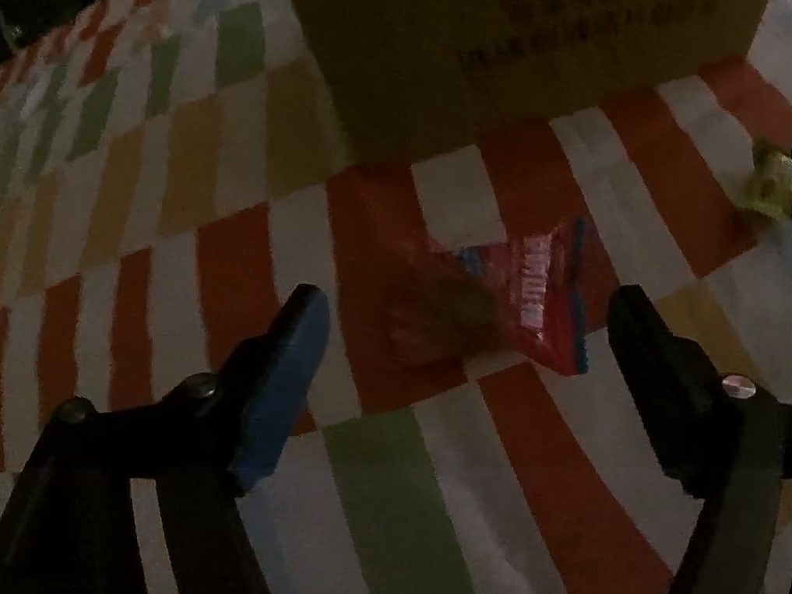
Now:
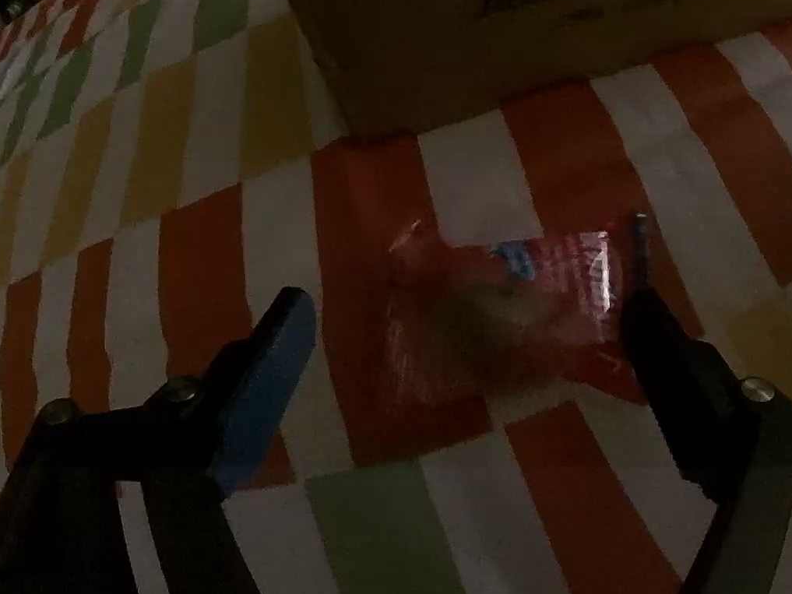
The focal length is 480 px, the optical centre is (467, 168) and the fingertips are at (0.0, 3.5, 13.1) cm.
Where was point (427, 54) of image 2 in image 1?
[421, 102]
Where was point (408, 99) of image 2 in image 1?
[404, 135]
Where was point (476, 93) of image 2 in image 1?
[458, 132]
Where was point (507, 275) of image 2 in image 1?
[464, 273]
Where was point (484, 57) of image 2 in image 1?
[464, 105]
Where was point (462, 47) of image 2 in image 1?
[446, 97]
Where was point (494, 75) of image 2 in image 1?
[472, 118]
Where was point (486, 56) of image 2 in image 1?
[465, 104]
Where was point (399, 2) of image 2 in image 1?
[401, 65]
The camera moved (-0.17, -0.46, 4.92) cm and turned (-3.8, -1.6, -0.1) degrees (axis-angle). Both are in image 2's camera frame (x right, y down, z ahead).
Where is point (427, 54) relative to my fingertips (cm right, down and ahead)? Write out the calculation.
Match in image 1: (421, 102)
Lens distortion: too large to triangulate
Depth by eye ≈ 14.7 cm
Right of the camera = (x − centre x) × depth / focal length = (427 − 467) × 14.7 / 480 = -1.2 cm
Down from the camera = (y − centre y) × depth / focal length = (54 − 168) × 14.7 / 480 = -3.5 cm
Offset = (right, down, depth) − fingertips = (-1.2, -3.5, 14.7) − (0.0, 3.5, 13.1) = (-1.2, -7.0, 1.6) cm
If I closed now, would that point be between the fingertips? no
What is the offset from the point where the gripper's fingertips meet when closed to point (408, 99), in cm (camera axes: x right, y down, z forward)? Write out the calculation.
Match in image 1: (404, 135)
Lens distortion: small
With the camera's turn undone = (404, 135) rotated by (3.8, 1.6, 0.1) degrees = (417, 103)
Parallax in x = 417 − 408 = 9 px, too small to triangulate
Depth by eye ≈ 16.2 cm
Right of the camera = (x − centre x) × depth / focal length = (408 − 467) × 16.2 / 480 = -2.0 cm
Down from the camera = (y − centre y) × depth / focal length = (99 − 168) × 16.2 / 480 = -2.3 cm
Offset = (right, down, depth) − fingertips = (-2.0, -2.3, 16.2) − (0.0, 3.5, 13.1) = (-2.0, -5.8, 3.1) cm
If I closed now, would that point be between the fingertips? no
